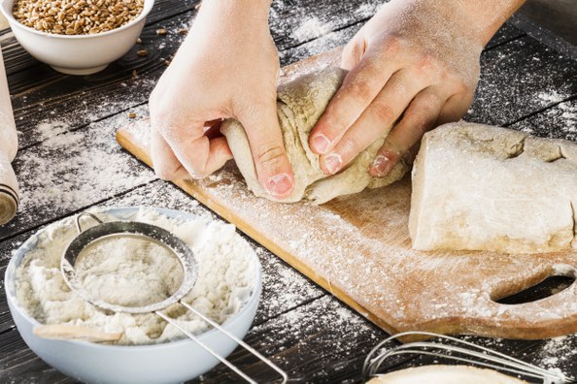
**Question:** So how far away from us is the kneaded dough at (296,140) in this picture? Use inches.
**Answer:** 38.0

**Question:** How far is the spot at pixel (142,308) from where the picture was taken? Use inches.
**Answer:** 30.9

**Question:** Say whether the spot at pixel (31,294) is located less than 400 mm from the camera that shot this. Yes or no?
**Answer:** No.

